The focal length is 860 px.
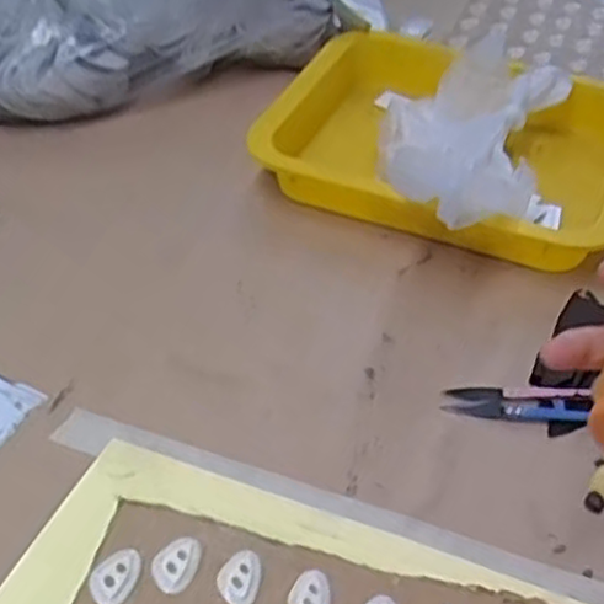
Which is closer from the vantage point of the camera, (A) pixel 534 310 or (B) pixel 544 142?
(A) pixel 534 310

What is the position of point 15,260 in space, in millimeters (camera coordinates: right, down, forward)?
(-173, -24, 550)

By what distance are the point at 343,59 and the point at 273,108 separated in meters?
0.097

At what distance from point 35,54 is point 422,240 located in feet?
0.973

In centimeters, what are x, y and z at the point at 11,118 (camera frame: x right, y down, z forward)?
(-20.5, -12.9, 64.9)

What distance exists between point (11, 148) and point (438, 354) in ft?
1.116

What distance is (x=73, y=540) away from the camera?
0.415 m

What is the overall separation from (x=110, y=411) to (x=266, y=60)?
344mm

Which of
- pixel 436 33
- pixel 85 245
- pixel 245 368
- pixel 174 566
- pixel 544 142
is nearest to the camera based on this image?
pixel 174 566

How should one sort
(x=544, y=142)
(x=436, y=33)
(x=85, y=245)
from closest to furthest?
(x=85, y=245) < (x=544, y=142) < (x=436, y=33)

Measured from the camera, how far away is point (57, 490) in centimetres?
43.3

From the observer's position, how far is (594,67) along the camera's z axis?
77.6cm

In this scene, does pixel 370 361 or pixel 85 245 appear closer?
pixel 370 361

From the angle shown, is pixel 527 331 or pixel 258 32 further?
pixel 258 32

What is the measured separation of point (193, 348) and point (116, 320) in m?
0.052

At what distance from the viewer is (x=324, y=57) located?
651 mm

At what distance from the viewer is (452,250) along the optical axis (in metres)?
0.547

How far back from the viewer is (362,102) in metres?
0.671

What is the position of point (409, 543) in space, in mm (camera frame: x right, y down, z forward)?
(51, 115, 399)

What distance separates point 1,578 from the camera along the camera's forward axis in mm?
403

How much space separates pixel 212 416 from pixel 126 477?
0.053m

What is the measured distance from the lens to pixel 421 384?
0.471 metres

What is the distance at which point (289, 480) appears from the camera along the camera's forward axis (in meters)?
0.428
